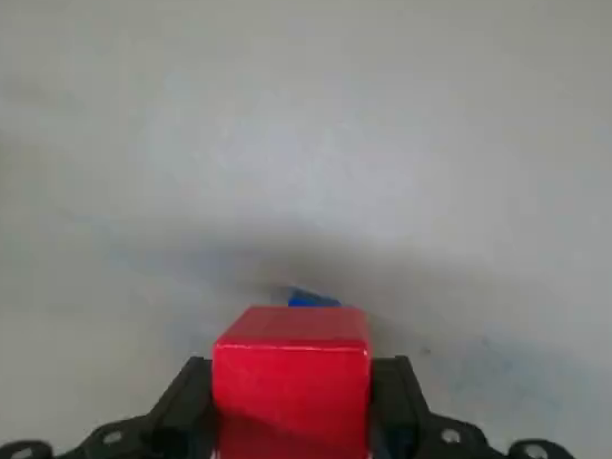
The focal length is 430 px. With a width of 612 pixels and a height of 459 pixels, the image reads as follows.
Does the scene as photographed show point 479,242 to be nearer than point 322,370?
No

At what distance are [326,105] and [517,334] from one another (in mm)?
197

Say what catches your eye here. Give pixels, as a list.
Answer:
- red wooden cube (290, 389)

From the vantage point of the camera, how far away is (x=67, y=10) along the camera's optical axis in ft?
0.936

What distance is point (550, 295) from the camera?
27.7 centimetres

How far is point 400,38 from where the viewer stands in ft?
0.908

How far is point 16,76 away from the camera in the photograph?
0.943 feet

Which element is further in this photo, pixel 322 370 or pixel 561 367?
pixel 561 367

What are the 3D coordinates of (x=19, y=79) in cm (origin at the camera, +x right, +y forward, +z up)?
(-18.5, 28.7, 9.7)

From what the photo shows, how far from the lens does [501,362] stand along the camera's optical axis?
279mm

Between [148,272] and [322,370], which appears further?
[148,272]

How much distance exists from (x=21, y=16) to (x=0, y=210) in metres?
0.126

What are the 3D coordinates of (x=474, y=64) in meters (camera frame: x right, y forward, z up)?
(0.110, 0.275, 0.107)

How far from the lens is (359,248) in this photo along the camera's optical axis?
28.1 centimetres

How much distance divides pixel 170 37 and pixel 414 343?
0.837ft

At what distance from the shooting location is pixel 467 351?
27.9cm

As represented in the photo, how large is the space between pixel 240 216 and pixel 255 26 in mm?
123

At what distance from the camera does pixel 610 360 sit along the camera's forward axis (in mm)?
276
